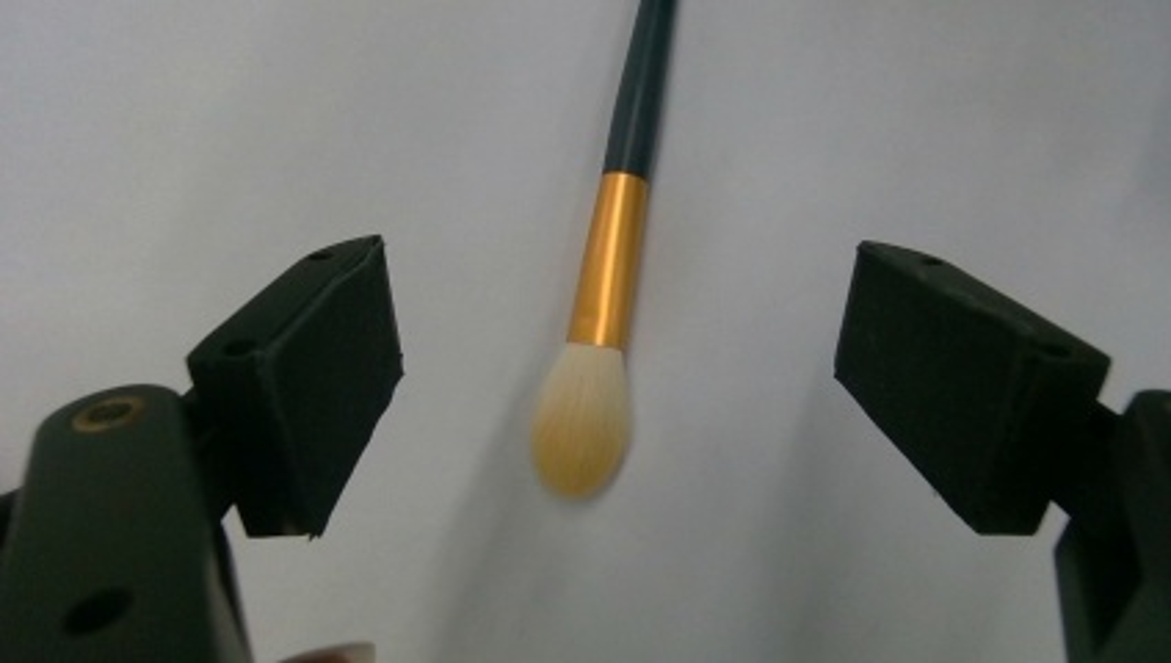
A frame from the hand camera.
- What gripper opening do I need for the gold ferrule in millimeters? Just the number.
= 14
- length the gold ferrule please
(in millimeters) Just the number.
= 45
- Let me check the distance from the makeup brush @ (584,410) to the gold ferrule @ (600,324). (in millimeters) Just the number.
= 23
